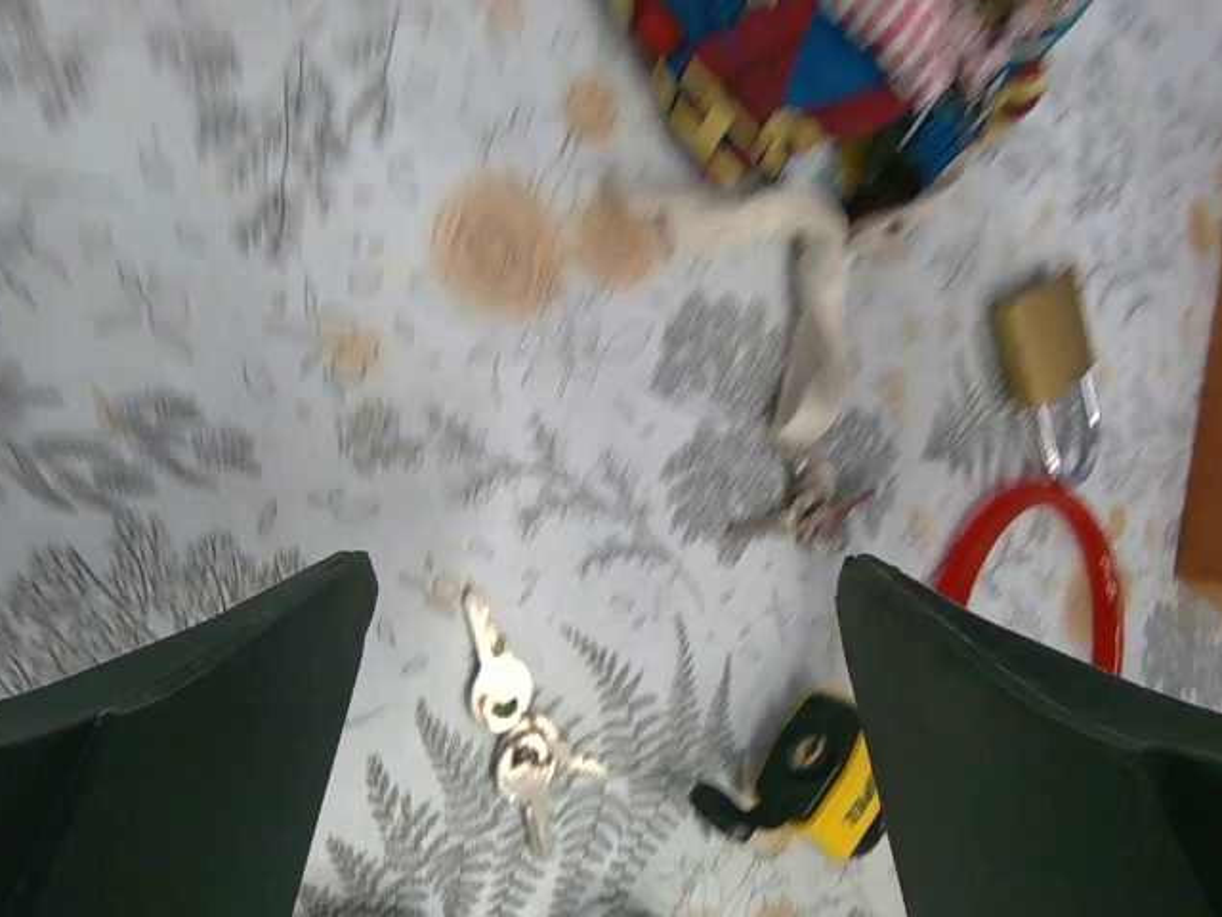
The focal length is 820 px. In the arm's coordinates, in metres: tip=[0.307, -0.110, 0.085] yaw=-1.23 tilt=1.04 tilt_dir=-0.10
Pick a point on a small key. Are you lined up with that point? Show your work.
Small key: at (526, 763)
Going straight down, the gripper lands at: (426, 544)
Error right in the image ≈ 0.031 m
Error up in the image ≈ -0.063 m
Image right, in the arm's axes = (cos(yaw), sin(yaw)) = (cos(-1.23), sin(-1.23)) = (0.334, -0.942)
Image up, in the arm's axes = (-sin(yaw), cos(yaw)) = (0.942, 0.334)
Move = error right × image right + error up × image up = 0.031 × (0.334, -0.942) + (-0.063) × (0.942, 0.334) = (-0.049, -0.050) m
Goal = tip + move = (0.307, -0.110) + (-0.049, -0.050) = (0.258, -0.160) m
Distance to move = √((-0.049)² + (-0.050)²) = 0.070 m
Lined up (within 0.02 m)? 0.070 ≥ 0.02, so no
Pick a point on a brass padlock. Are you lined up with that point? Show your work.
Brass padlock: at (1043, 335)
Going straight down, the gripper lands at: (426, 544)
Error right in the image ≈ 0.284 m
Error up in the image ≈ 0.084 m
Image right, in the arm's axes = (cos(yaw), sin(yaw)) = (cos(-1.23), sin(-1.23)) = (0.334, -0.942)
Image up, in the arm's axes = (-sin(yaw), cos(yaw)) = (0.942, 0.334)
Move = error right × image right + error up × image up = 0.284 × (0.334, -0.942) + 0.084 × (0.942, 0.334) = (0.174, -0.239) m
Goal = tip + move = (0.307, -0.110) + (0.174, -0.239) = (0.481, -0.349) m
Distance to move = √(0.174² + (-0.239)²) = 0.296 m
Lined up (within 0.02 m)? 0.296 ≥ 0.02, so no
